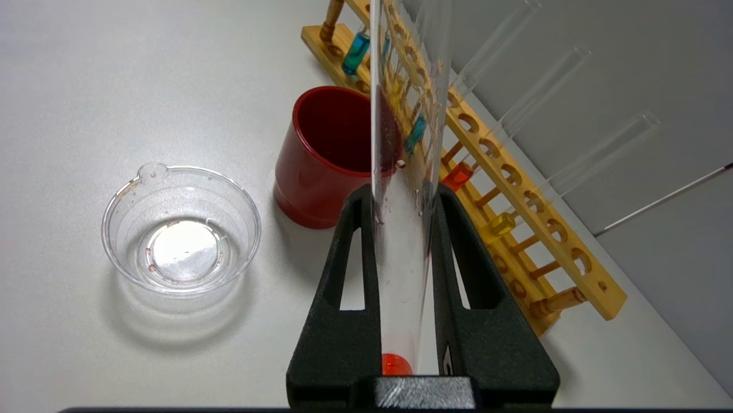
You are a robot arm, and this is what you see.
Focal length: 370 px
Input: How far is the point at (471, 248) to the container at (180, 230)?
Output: 8.4 in
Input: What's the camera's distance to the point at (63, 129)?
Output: 10.4 in
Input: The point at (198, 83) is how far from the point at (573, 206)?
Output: 18.4 in
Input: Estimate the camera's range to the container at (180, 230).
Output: 10.5 in
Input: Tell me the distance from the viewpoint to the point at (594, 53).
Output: 16.5 in
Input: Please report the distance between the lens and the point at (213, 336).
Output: 9.5 in
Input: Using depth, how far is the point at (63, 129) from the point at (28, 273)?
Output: 4.3 in
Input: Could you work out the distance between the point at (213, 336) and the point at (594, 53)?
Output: 18.7 in
